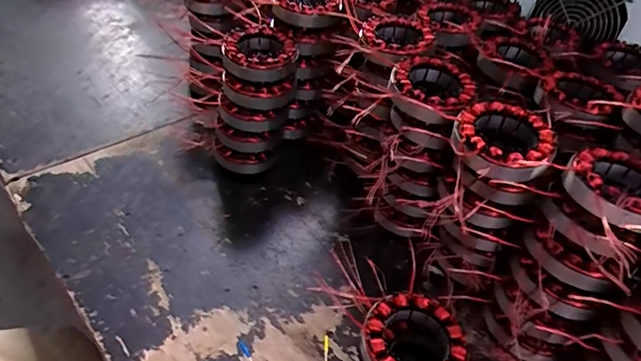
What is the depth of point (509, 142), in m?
0.381
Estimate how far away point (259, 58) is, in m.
0.502
